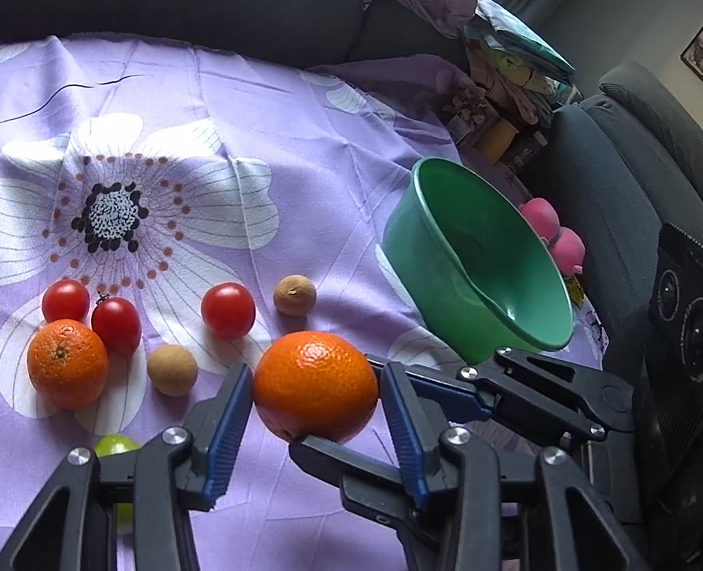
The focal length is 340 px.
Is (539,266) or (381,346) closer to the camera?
(381,346)

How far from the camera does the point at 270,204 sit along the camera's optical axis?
23.4cm

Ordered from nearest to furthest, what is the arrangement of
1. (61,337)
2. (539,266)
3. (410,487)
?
(410,487) → (61,337) → (539,266)

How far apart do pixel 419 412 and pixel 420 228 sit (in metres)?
0.16

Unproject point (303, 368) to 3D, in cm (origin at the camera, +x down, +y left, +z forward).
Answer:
(2.7, 1.5, 10.5)

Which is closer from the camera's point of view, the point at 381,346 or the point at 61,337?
the point at 61,337

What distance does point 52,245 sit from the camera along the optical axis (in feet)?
0.47

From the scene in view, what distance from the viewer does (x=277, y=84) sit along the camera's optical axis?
393 mm

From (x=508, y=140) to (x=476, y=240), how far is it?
0.51m

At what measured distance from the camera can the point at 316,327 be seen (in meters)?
0.22

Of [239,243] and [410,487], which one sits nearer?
[410,487]

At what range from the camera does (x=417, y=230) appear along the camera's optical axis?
230 mm

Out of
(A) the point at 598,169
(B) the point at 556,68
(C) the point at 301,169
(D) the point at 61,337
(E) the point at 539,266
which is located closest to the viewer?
(D) the point at 61,337

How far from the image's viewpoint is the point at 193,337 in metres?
0.17

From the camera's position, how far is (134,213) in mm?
177

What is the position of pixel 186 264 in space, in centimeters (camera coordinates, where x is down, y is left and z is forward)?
(-1.3, 10.2, 19.2)

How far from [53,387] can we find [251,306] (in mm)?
115

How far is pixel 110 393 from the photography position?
132 millimetres

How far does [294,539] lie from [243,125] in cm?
34.6

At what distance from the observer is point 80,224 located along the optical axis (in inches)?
6.09

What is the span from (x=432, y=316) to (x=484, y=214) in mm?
193

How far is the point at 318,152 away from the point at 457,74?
0.46m

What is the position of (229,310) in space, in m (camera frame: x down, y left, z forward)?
(0.013, 0.065, 0.172)
